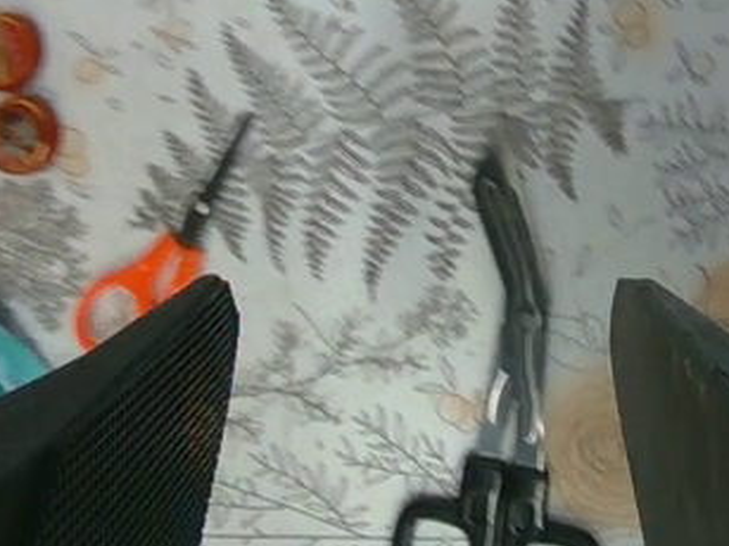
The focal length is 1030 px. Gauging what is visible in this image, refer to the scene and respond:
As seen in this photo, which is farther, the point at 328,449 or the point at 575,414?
the point at 328,449

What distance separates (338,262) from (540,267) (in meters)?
0.061

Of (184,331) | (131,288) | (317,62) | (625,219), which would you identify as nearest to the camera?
(184,331)

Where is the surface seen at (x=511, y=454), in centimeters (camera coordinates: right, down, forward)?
(4.3, 5.2, 30.2)

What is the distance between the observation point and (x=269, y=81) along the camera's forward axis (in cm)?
31.5

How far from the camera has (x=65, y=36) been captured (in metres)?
0.334

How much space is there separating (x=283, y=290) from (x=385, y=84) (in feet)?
0.232

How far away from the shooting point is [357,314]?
0.314 m

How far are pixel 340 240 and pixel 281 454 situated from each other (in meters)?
0.069

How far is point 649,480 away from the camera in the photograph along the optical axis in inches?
5.03

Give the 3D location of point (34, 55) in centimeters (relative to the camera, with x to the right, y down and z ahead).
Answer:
(-10.6, -7.0, 33.3)

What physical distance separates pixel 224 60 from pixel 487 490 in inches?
5.99

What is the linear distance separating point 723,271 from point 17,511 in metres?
0.240

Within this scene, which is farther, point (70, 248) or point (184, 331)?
point (70, 248)

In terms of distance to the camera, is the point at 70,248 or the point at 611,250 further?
the point at 70,248

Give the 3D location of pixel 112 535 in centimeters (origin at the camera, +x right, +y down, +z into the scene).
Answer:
(-2.3, 2.4, 9.8)

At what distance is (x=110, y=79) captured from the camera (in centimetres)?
33.1

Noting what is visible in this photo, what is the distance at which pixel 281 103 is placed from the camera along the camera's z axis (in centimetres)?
31.4

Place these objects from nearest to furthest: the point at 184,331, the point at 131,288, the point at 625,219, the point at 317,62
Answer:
the point at 184,331 < the point at 625,219 < the point at 317,62 < the point at 131,288

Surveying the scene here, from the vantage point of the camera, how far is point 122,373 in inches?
4.19

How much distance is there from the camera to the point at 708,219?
28.1 centimetres

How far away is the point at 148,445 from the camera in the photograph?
10.8 cm
